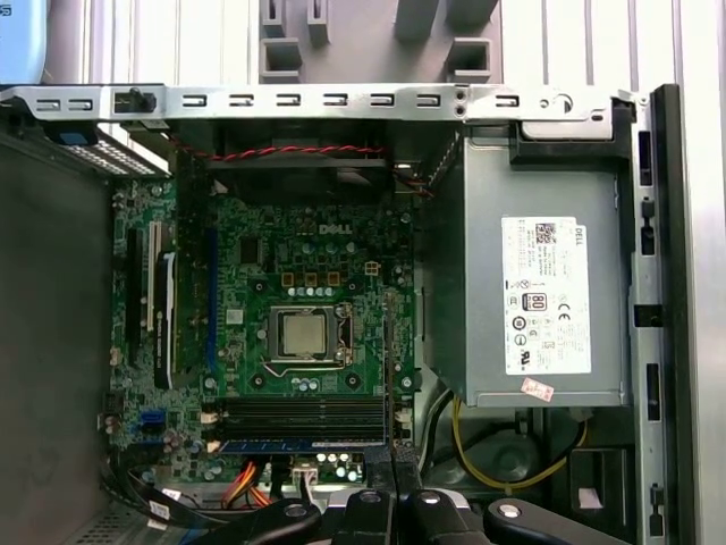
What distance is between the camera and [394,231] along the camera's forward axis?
0.364 m

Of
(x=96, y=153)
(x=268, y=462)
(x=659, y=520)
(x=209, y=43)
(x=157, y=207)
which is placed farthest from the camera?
(x=209, y=43)

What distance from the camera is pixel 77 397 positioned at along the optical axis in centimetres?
32.1

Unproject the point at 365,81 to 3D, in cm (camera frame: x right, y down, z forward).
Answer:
(0.4, -16.6, 38.1)

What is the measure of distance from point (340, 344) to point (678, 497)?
0.749 ft

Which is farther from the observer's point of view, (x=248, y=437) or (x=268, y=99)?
(x=248, y=437)

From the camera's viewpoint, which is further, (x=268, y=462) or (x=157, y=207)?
(x=157, y=207)

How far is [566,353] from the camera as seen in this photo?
22.1cm

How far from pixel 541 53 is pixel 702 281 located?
9.53 inches

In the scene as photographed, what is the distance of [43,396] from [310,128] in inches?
9.62

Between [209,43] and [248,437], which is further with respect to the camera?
[209,43]

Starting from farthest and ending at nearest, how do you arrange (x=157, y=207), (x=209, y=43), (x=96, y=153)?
(x=209, y=43) > (x=157, y=207) > (x=96, y=153)

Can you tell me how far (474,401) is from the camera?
220 millimetres

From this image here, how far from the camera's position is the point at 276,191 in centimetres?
26.8

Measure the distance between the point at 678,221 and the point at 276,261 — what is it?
0.267 m

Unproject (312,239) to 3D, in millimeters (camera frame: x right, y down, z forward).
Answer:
(-39, -31, 364)

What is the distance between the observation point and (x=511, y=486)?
1.028ft

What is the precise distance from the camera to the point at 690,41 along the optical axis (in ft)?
1.295

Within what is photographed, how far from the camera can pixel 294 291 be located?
1.176 feet

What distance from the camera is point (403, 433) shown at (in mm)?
343

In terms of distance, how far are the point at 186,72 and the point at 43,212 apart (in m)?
0.180

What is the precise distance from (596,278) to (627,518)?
0.383 feet

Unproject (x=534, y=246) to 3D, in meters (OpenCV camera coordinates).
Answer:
(0.087, -0.015, 0.224)
